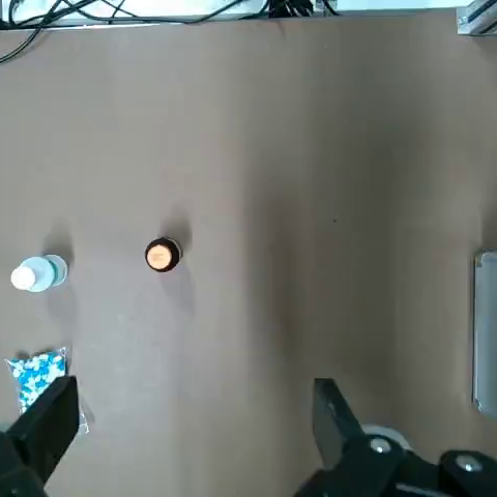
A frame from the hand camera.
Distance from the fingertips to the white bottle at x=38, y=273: 41.6 centimetres.
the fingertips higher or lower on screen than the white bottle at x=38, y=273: Lower.
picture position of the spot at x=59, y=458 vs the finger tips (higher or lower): Lower.
